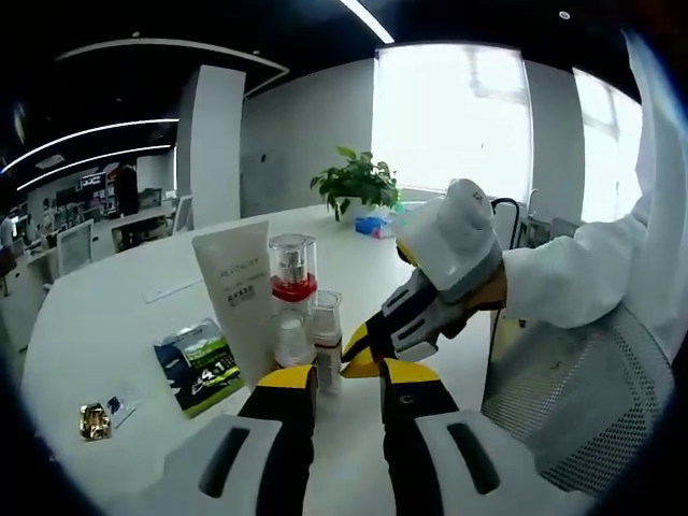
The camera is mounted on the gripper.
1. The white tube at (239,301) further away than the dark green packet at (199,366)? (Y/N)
N.
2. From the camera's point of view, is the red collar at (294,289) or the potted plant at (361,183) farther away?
The potted plant, it's more distant.
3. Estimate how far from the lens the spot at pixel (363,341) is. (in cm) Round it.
The spot at pixel (363,341) sits about 21 cm away.
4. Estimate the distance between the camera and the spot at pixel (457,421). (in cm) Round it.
It's roughly 5 cm from the lens.
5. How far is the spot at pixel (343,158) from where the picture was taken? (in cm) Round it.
I'd say 261 cm.
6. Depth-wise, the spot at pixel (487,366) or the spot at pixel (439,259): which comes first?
The spot at pixel (439,259) is closest.
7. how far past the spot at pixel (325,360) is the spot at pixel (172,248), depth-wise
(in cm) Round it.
The spot at pixel (172,248) sits 47 cm further back.
